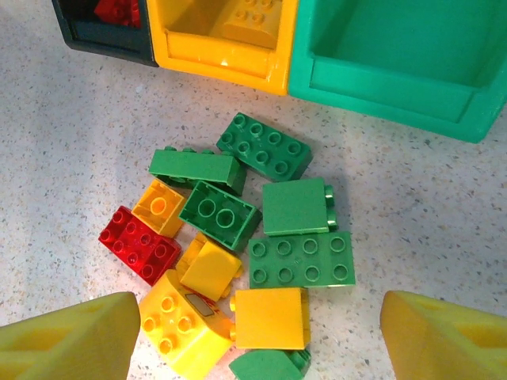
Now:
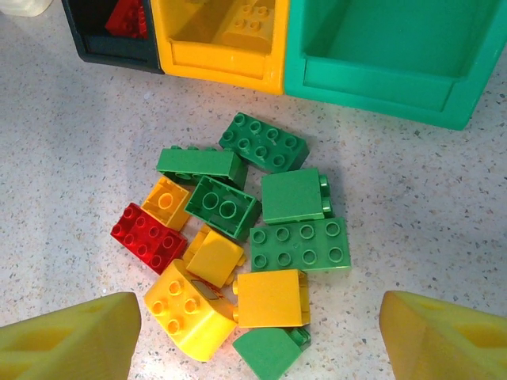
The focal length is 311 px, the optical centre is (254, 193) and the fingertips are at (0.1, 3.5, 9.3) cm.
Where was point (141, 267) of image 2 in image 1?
[132, 275]
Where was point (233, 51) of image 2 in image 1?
[234, 46]
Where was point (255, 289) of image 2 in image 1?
[254, 307]
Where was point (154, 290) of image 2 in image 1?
[144, 304]
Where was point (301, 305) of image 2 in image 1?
[303, 326]
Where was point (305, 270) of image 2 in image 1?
[307, 286]
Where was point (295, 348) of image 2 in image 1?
[295, 372]
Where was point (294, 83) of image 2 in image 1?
[299, 84]
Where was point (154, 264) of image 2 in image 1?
[145, 275]
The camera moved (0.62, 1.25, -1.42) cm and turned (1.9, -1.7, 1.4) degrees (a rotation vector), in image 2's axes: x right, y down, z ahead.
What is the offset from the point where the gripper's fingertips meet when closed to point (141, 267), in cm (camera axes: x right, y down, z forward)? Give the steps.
Match in image 1: (132, 275)
Lens distortion: small
Corrected for the turn = (132, 275) rotated by (-1.9, 1.7, -1.4) degrees = (144, 288)
Disparity in y = 288 - 267 = 21 px
Pixels from centre = 288 - 193 = 95 px
Depth = (focal length * move down - pixels from centre * move ahead) / disparity = (311 * 1.25 - 95 * (-1.42)) / 21 = (388.75 - (-134.9)) / 21 = 523.65 / 21 = 24.9 cm
Right of the camera = (x - centre x) * depth / focal length = (141 - 254) * 24.9 / 311 = -9.0 cm
Down from the camera = (y - centre y) * depth / focal length = (267 - 193) * 24.9 / 311 = 5.9 cm
From the fingertips = (right, down, depth) - fingertips = (-9.0, 5.9, 24.9) - (0.1, 3.5, 9.3) = (-9.1, 2.4, 15.6) cm
Would closing now pinch that exact spot? no
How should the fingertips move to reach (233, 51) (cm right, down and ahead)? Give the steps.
Match in image 1: (234, 46)
Lens distortion: small
Corrected for the turn = (234, 46) rotated by (-1.9, 1.7, -1.4) degrees = (240, 59)
Disparity in y = 59 - 51 = 8 px, too small to triangulate
Depth: about 23.9 cm
Right of the camera = (x - centre x) * depth / focal length = (233 - 254) * 23.9 / 311 = -1.6 cm
Down from the camera = (y - centre y) * depth / focal length = (51 - 193) * 23.9 / 311 = -10.9 cm
From the fingertips = (right, down, depth) - fingertips = (-1.6, -10.9, 23.9) - (0.1, 3.5, 9.3) = (-1.7, -14.4, 14.6) cm
Would closing now pinch that exact spot? no
